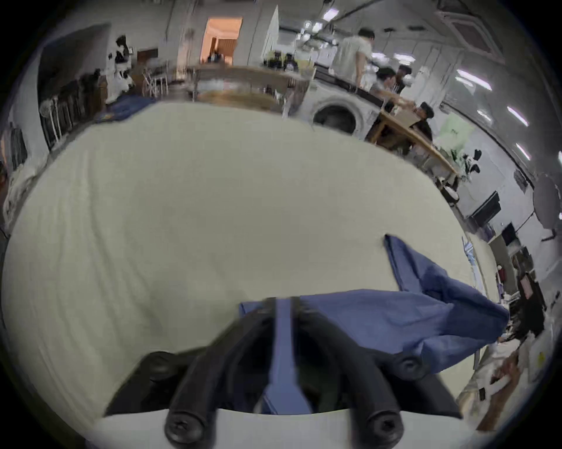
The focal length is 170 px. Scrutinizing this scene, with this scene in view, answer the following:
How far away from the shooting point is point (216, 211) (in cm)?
23.8

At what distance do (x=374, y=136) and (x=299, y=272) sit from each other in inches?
57.97

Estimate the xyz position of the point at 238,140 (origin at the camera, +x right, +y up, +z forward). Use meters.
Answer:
(-0.109, 0.218, 0.387)

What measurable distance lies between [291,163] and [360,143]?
52.4 cm

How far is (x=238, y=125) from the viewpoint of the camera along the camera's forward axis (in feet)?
1.485

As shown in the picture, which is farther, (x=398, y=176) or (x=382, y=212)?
(x=398, y=176)

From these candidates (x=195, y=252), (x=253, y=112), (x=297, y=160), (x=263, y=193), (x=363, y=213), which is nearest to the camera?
(x=195, y=252)

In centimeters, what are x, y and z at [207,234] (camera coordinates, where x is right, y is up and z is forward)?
(-10.0, -1.3, 21.2)

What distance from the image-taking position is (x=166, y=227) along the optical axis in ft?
0.649

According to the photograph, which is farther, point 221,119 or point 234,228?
point 221,119

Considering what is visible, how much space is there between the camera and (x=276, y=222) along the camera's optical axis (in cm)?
25.7

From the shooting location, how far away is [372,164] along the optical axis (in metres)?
0.550

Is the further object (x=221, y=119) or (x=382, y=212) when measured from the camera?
(x=221, y=119)

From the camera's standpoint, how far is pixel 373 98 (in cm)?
85.6

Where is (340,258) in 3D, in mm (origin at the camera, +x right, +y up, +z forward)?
(93, -52, 248)

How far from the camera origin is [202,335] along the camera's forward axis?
0.456 ft

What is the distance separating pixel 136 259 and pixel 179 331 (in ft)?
0.352

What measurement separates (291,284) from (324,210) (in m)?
0.159

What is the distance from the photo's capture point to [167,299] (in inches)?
5.82

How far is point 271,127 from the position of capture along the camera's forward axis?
500 mm

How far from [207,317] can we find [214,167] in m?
0.262

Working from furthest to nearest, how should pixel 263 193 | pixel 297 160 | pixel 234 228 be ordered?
pixel 297 160 > pixel 263 193 > pixel 234 228

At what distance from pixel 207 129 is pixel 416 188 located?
0.850 m
